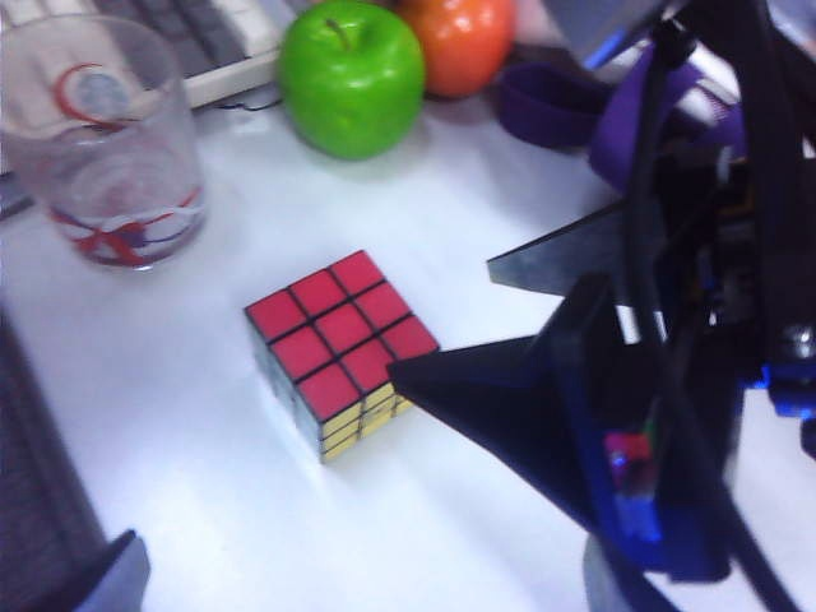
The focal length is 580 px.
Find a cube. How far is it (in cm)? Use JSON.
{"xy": [327, 332], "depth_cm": 22.6}
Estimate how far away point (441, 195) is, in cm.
34.4
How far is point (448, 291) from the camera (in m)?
0.311
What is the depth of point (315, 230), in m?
0.318
